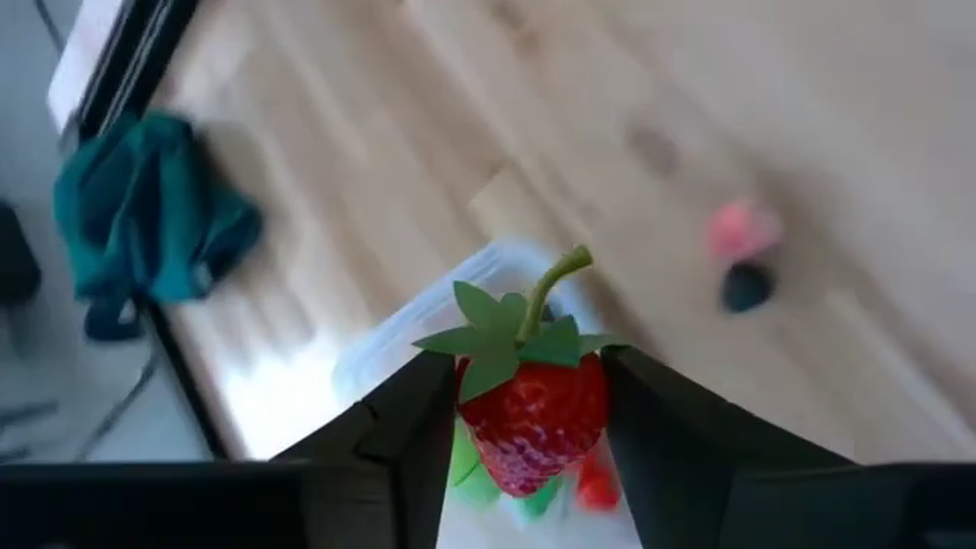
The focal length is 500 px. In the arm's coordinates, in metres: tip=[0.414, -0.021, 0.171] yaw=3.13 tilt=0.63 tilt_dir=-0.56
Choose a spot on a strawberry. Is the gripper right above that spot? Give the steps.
Strawberry: at (531, 412)
Going straight down, the gripper lands at: (537, 364)
Error right in the picture: about 0.008 m
Error up in the picture: about -0.005 m
Picture right, in the arm's axes = (cos(yaw), sin(yaw)) = (cos(3.13), sin(3.13)) = (-1.000, 0.012)
Picture up, in the arm's axes = (-sin(yaw), cos(yaw)) = (-0.012, -1.000)
Move = error right * picture right + error up * picture up = 0.008 * (-1.000, 0.012) + (-0.005) * (-0.012, -1.000) = (-0.008, 0.005) m
New position = tip + move = (0.414, -0.021) + (-0.008, 0.005) = (0.406, -0.016) m
Length of the move = sqrt((-0.008)^2 + 0.005^2) = 0.009 m
Lined up (within 0.02 m)? 0.009 < 0.02, so yes
